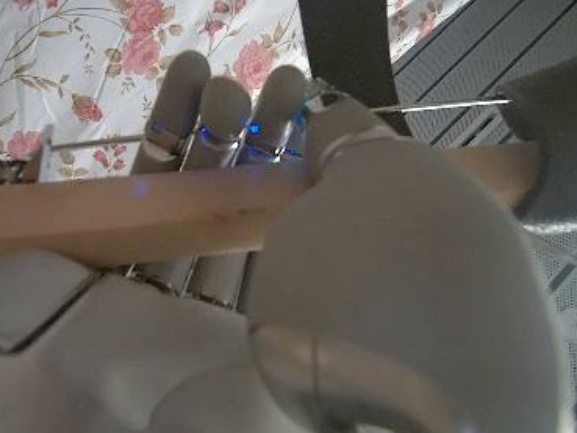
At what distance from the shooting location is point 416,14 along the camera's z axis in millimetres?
853

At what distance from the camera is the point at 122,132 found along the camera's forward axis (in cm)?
50.5

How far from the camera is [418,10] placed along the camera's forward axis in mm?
853

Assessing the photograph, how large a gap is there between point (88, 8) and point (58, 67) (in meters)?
0.08

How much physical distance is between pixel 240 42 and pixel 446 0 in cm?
56.8

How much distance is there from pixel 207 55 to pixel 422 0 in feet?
1.85

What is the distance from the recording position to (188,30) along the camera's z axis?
1.633 ft

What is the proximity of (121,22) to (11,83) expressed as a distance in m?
0.16

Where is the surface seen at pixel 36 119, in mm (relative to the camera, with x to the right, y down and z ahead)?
(-344, -124, 411)

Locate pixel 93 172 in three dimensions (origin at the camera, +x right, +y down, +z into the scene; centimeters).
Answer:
(-31.5, -6.6, 50.4)

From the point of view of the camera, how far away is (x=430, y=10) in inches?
34.29

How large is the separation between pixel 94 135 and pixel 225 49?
24.8 centimetres

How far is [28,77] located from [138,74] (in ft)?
0.48

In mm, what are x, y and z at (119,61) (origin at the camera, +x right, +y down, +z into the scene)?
(-240, -205, 452)

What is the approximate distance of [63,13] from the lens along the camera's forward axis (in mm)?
377

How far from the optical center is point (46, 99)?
40.9 centimetres

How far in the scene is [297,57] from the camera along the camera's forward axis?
2.178ft

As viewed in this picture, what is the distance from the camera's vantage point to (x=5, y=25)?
0.34 metres
